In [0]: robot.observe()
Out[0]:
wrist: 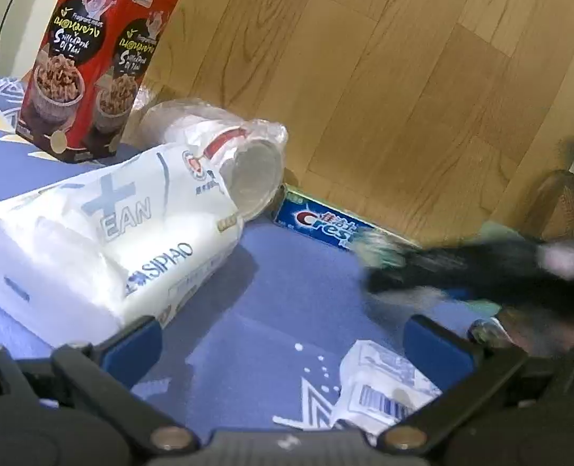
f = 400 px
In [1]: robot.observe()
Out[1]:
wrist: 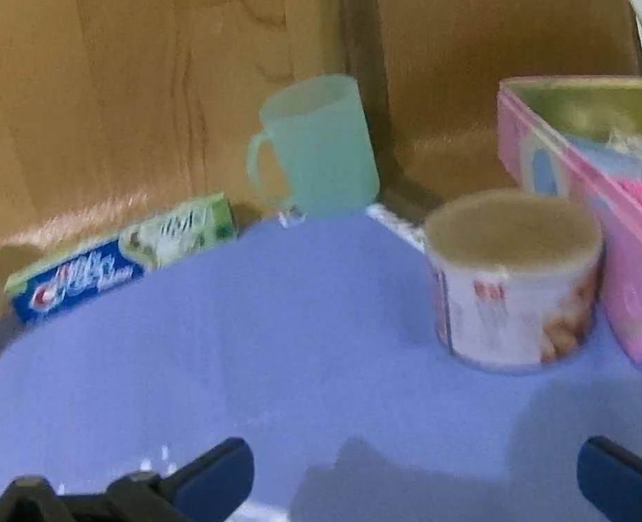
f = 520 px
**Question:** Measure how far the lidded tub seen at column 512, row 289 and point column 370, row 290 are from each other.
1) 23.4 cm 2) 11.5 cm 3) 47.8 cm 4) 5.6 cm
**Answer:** 2) 11.5 cm

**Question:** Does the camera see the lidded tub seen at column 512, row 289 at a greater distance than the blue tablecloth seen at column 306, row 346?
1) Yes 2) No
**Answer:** 2) No

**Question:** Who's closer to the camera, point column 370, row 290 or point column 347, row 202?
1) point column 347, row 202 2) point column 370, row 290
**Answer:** 2) point column 370, row 290

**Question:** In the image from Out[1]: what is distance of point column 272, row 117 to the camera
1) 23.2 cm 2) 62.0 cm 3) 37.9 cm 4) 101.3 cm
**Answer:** 3) 37.9 cm

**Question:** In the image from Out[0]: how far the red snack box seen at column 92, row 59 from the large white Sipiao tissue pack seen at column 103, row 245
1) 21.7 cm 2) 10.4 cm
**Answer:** 1) 21.7 cm

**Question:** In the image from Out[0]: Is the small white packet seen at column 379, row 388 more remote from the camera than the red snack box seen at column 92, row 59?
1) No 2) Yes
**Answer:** 1) No

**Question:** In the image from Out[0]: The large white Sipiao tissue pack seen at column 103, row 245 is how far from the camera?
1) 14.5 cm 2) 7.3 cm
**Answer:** 1) 14.5 cm

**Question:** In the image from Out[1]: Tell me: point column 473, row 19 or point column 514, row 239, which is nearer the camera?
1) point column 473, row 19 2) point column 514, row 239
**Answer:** 2) point column 514, row 239

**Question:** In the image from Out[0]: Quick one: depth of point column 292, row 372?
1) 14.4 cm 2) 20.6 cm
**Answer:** 2) 20.6 cm

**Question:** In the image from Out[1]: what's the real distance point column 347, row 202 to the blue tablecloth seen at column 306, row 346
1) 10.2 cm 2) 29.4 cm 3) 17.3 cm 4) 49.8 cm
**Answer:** 3) 17.3 cm

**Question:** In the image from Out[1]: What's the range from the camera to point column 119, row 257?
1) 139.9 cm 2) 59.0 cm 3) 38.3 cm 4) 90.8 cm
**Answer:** 3) 38.3 cm

